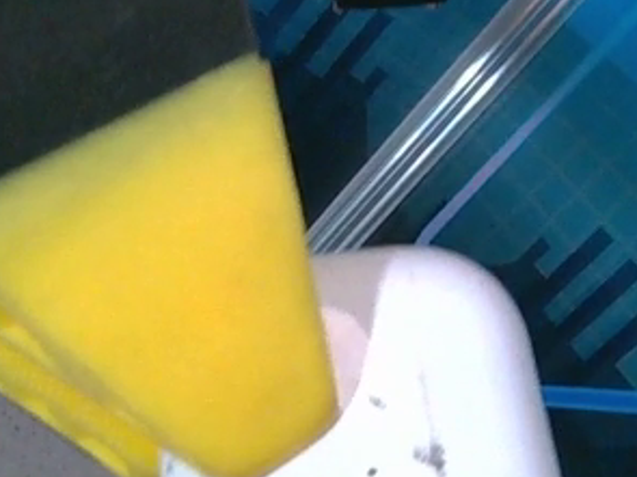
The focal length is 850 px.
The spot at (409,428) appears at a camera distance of 0.087 metres.
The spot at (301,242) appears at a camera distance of 0.082 metres.
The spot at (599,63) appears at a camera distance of 0.797 metres.
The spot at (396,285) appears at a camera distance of 0.098 metres.
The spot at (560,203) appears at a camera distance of 0.771 metres.
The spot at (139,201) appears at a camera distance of 0.078 metres.
